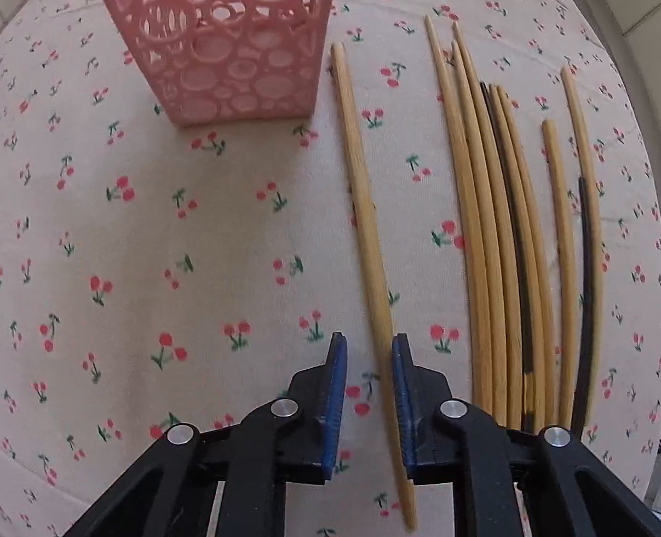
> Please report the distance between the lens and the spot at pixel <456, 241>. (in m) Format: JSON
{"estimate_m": 0.145}
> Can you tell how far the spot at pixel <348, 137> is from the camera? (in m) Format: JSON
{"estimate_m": 0.145}
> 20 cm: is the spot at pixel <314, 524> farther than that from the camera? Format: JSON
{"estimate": false}
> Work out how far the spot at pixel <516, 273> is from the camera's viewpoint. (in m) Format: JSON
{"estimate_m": 0.144}
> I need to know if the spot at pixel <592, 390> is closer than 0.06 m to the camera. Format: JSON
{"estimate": false}
